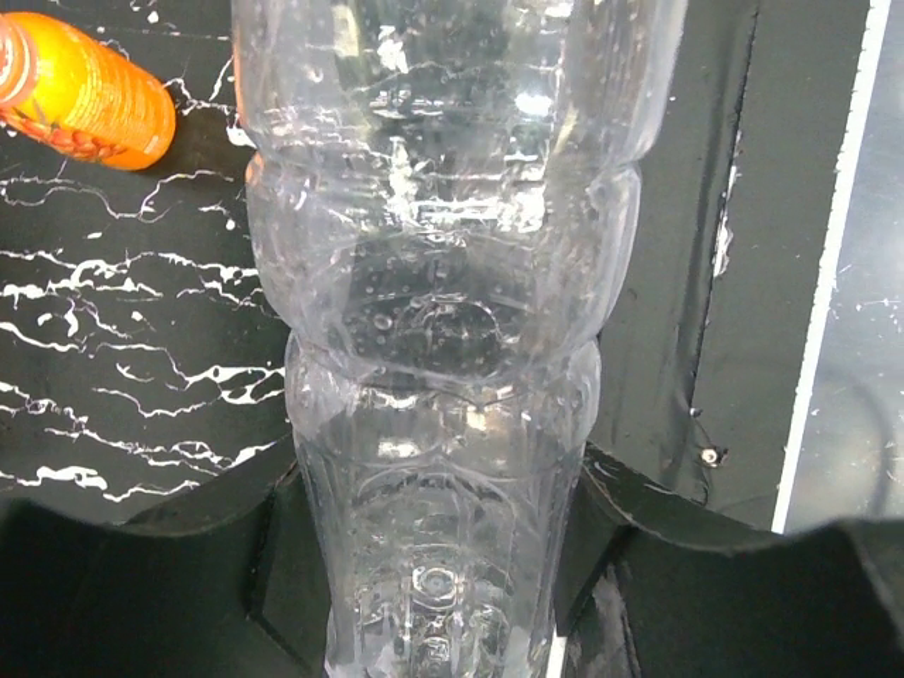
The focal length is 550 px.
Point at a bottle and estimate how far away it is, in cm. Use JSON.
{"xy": [74, 95], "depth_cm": 27.1}
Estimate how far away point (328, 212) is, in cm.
7.2
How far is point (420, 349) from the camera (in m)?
0.075
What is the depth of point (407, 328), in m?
0.074
